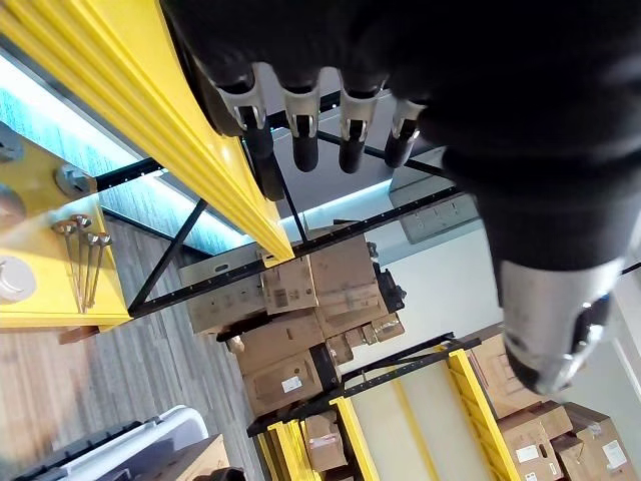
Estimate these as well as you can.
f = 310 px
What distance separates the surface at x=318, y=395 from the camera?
Maybe 1.500 meters.
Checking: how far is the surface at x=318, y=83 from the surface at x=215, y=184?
I'd say 0.261 meters.
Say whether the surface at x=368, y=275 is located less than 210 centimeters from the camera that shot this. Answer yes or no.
Yes
